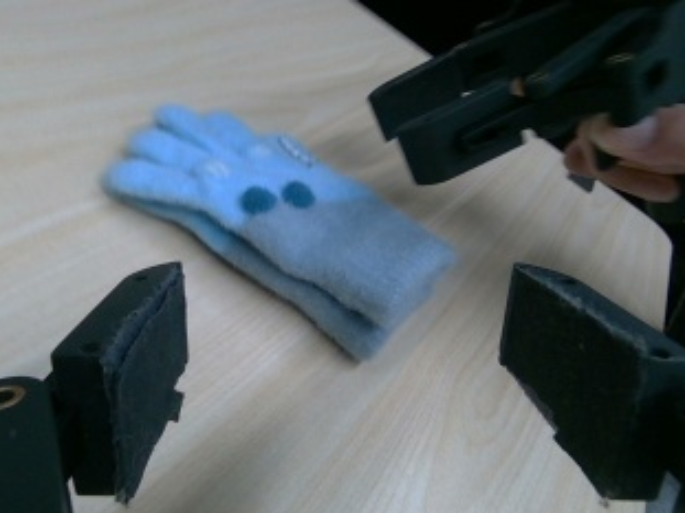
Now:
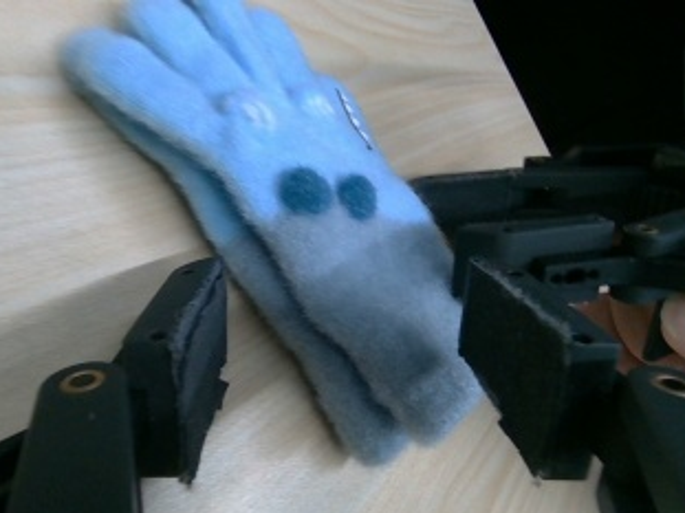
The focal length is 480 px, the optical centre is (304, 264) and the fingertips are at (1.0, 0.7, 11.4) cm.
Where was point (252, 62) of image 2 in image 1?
[208, 144]
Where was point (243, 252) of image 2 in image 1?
[235, 249]
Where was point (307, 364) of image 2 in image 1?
[301, 305]
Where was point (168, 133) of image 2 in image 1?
[168, 199]
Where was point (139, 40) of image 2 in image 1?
[139, 158]
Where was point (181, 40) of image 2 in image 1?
[163, 149]
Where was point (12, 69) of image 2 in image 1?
[80, 199]
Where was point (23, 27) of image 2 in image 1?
[81, 176]
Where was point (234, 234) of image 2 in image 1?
[226, 241]
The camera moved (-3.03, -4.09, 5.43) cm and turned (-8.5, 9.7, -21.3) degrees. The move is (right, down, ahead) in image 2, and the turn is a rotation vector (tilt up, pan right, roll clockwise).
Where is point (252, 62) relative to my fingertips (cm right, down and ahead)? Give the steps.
In image 1: (208, 144)
Lens distortion: small
Without the rotation = (208, 144) rotated by (8.5, -9.7, 21.3) degrees = (184, 13)
Shift in x = 184 − 252 = -68 px
Pixels from centre = 184 − 304 = -120 px
Depth = (focal length × move right − pixels from centre × move ahead) / shift = (480 × (-3.03) − (-120) × 5.43) / (-68) = (-1454.4 − (-651.6)) / (-68) = -802.8 / (-68) = 11.8 cm
Right of the camera = (x − centre x) × depth / focal length = (252 − 304) × 11.8 / 480 = -1.3 cm
Down from the camera = (y − centre y) × depth / focal length = (62 − 264) × 11.8 / 480 = -5.0 cm
From the fingertips = (right, down, depth) − fingertips = (-1.3, -5.0, 11.8) − (1.0, 0.7, 11.4) = (-2.3, -5.7, 0.4) cm
Would closing now pinch that exact spot? no
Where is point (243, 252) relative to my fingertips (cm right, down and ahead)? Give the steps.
In image 1: (235, 249)
Lens distortion: small
Without the rotation = (235, 249) rotated by (8.5, -9.7, 21.3) degrees = (173, 135)
Shift in y = 135 − 252 = -117 px
Pixels from centre = 135 − 264 = -129 px
Depth = (focal length × move down − pixels from centre × move ahead) / shift = (480 × (-4.09) − (-129) × 5.43) / (-117) = (-1963.2 − (-700.47)) / (-117) = -1262.73 / (-117) = 10.8 cm
Right of the camera = (x − centre x) × depth / focal length = (243 − 304) × 10.8 / 480 = -1.4 cm
Down from the camera = (y − centre y) × depth / focal length = (252 − 264) × 10.8 / 480 = -0.3 cm
From the fingertips = (right, down, depth) − fingertips = (-1.4, -0.3, 10.8) − (1.0, 0.7, 11.4) = (-2.4, -1.0, -0.6) cm
Would closing now pinch that exact spot? maybe
